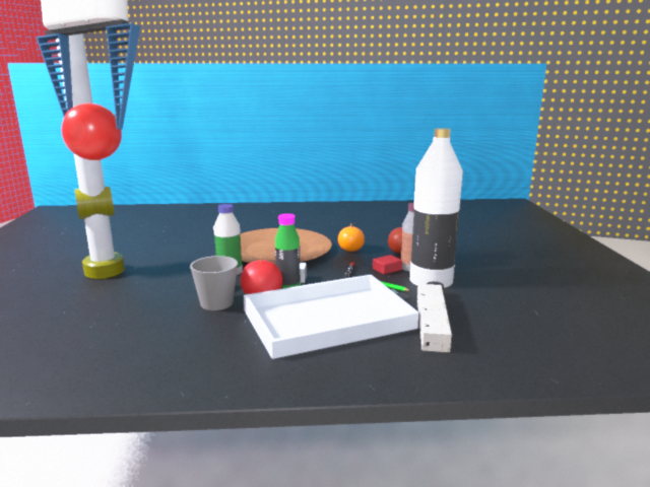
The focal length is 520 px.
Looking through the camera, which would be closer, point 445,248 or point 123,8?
point 123,8

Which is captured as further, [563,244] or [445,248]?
[563,244]

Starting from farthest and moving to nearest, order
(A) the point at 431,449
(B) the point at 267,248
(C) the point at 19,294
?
1. (A) the point at 431,449
2. (B) the point at 267,248
3. (C) the point at 19,294

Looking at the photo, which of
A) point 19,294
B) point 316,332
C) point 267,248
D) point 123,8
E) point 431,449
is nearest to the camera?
point 123,8

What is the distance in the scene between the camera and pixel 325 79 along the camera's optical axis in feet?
5.176

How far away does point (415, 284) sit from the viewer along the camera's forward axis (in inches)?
42.04

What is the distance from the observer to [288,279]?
40.25 inches

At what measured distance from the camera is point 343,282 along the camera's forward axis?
39.96 inches

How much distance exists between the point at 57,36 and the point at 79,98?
1.344ft

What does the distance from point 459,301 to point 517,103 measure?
914 millimetres

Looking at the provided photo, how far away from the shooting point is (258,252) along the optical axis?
4.062 feet

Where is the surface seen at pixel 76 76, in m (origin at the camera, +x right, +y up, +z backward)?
(-0.462, 0.311, -0.971)

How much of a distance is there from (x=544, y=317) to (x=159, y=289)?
732 millimetres

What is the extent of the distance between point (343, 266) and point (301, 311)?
246mm

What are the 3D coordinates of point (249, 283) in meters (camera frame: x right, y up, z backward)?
(-0.139, -0.074, -0.962)

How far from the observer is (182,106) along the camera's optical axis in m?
1.578

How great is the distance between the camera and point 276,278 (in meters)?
0.974

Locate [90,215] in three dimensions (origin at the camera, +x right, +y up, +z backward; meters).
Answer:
(-0.475, 0.057, -1.060)

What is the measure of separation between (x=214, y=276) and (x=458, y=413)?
0.467m

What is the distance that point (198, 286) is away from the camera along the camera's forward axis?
3.097ft

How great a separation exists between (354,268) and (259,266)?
26.1 centimetres

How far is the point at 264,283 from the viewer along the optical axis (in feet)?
3.147

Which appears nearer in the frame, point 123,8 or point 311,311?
point 123,8
